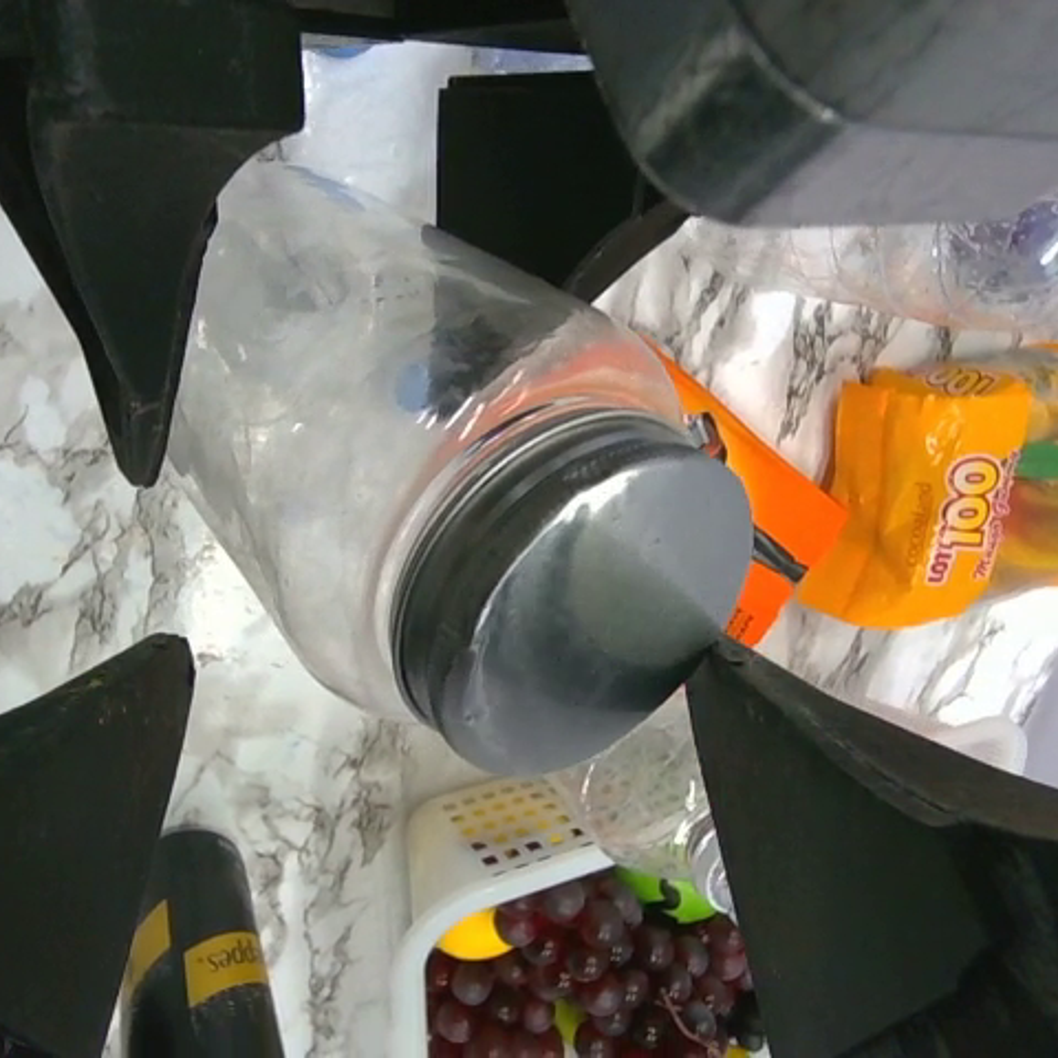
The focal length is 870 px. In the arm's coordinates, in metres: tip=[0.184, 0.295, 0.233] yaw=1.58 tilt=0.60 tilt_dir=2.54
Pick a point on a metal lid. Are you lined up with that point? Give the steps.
Metal lid: at (585, 585)
Where the gripper would land, going straight down: (433, 648)
Error right in the picture ≈ 0.006 m
Error up in the picture ≈ 0.028 m
Picture right, in the arm's axes = (cos(yaw), sin(yaw)) = (cos(1.58), sin(1.58)) = (-0.009, 1.000)
Picture up, in the arm's axes = (-sin(yaw), cos(yaw)) = (-1.000, -0.009)
Move = error right × picture right + error up × picture up = 0.006 × (-0.009, 1.000) + 0.028 × (-1.000, -0.009) = (-0.028, 0.006) m
Target = tip + move = (0.184, 0.295) + (-0.028, 0.006) = (0.156, 0.301) m
Distance to move = √((-0.028)² + 0.006²) = 0.029 m
Lined up (within 0.02 m)? 0.029 ≥ 0.02, so no
